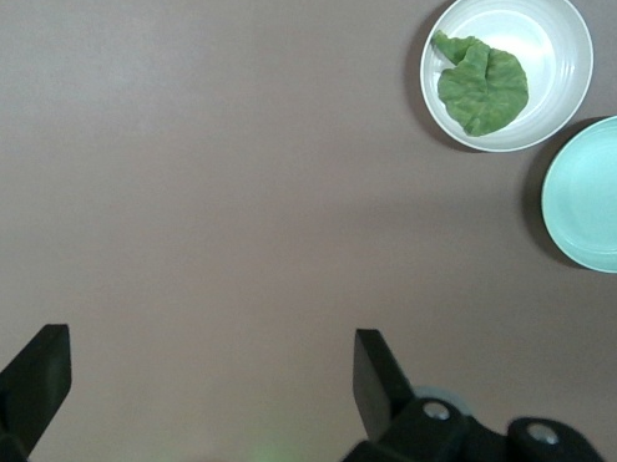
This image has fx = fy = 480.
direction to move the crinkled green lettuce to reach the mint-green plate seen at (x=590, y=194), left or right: right
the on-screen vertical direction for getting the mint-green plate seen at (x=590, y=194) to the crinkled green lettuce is up
